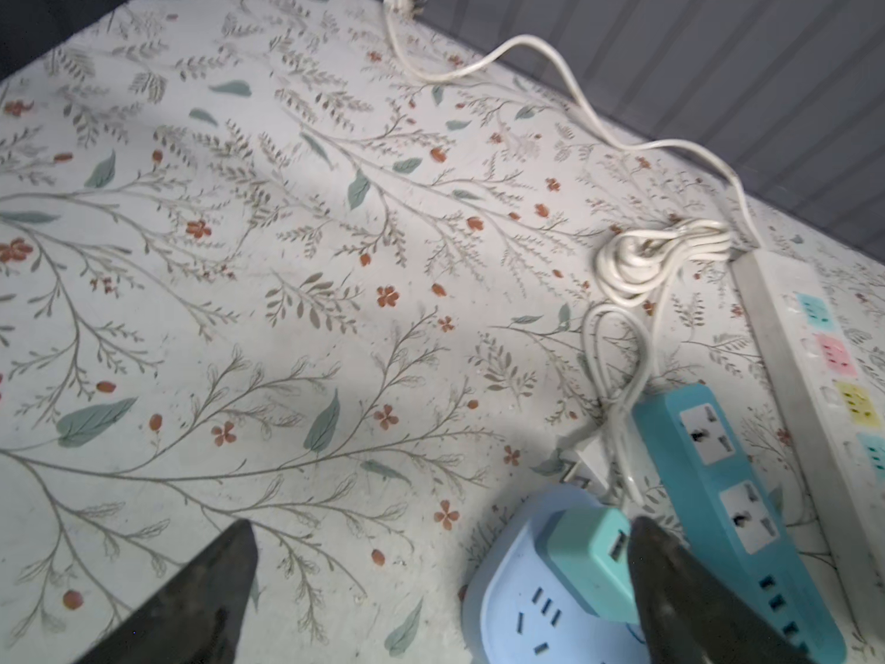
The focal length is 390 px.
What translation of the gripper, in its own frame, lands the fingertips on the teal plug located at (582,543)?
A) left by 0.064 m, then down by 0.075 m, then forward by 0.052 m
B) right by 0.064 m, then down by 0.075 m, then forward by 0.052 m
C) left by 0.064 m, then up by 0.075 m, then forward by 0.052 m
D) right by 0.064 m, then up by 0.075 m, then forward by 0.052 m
B) right by 0.064 m, then down by 0.075 m, then forward by 0.052 m
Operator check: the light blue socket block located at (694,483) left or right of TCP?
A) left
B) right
B) right
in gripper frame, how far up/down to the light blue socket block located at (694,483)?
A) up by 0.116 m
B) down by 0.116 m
B) down by 0.116 m
